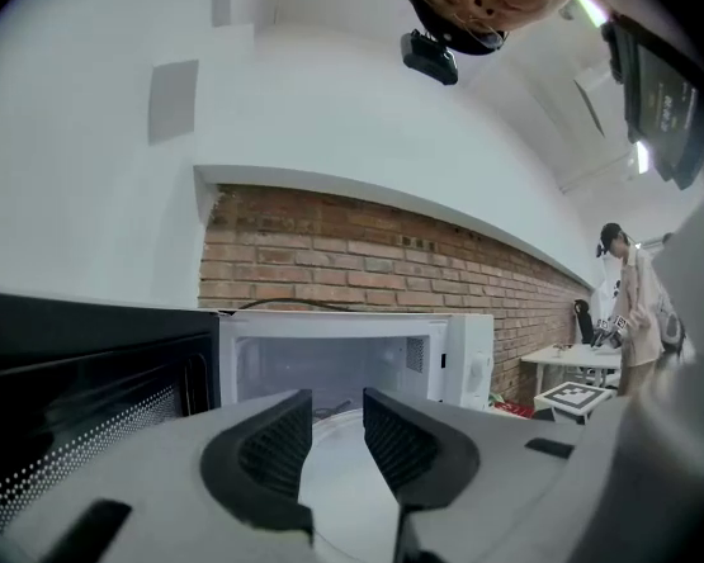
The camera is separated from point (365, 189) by 61.5 centimeters.
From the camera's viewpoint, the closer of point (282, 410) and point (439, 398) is point (282, 410).
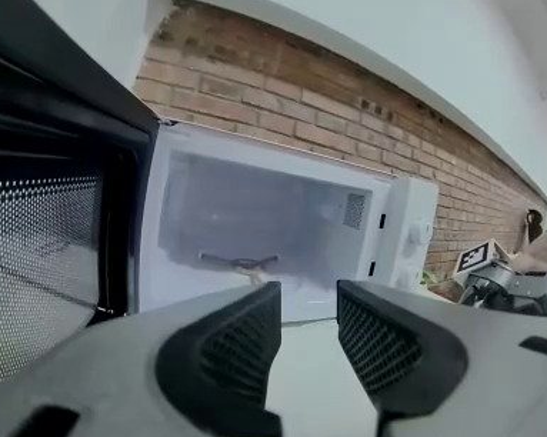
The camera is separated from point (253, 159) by 24.7 centimeters.
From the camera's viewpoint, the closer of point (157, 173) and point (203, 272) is point (157, 173).
